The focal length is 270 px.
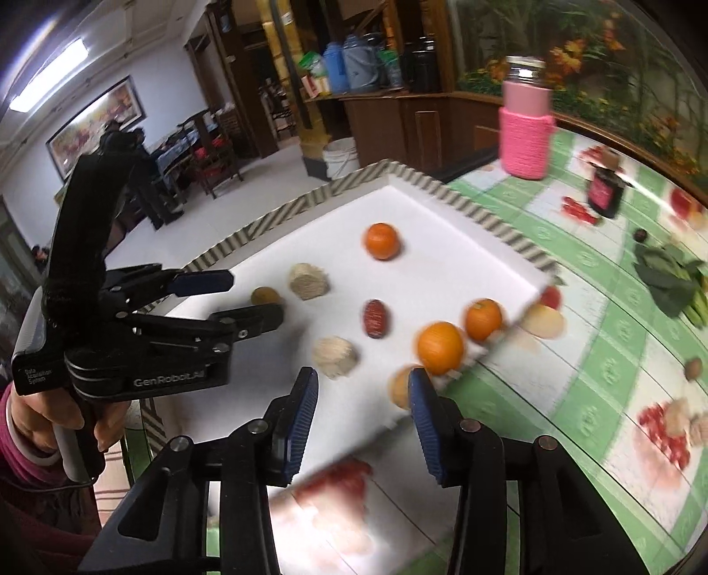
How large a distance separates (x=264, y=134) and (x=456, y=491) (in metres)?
3.894

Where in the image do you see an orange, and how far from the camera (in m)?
(440, 347), 0.155 m

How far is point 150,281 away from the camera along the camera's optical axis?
0.146m

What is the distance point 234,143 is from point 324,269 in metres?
3.991

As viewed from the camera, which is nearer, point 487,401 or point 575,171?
point 487,401

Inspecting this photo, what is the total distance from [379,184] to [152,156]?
11.566ft

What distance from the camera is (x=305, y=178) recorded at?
2.218m

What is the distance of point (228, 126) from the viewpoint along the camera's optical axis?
110.98 inches

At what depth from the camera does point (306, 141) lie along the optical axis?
6.343 ft

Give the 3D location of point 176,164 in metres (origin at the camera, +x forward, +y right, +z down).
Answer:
(2.372, -2.202, -1.673)

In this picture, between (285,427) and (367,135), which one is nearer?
(285,427)

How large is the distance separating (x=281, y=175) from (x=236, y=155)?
157.2 cm

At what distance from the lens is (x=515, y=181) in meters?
0.316

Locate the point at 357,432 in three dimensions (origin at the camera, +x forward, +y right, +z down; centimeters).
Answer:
(15.7, -0.2, 8.0)

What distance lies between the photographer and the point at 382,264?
23.7 centimetres

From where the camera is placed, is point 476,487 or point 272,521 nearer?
point 476,487

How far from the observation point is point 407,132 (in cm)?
116.6

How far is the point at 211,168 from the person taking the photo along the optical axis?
255.4 centimetres

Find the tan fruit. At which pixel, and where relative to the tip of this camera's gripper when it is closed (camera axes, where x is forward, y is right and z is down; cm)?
[401,389], offset (2.2, 2.2, 1.3)
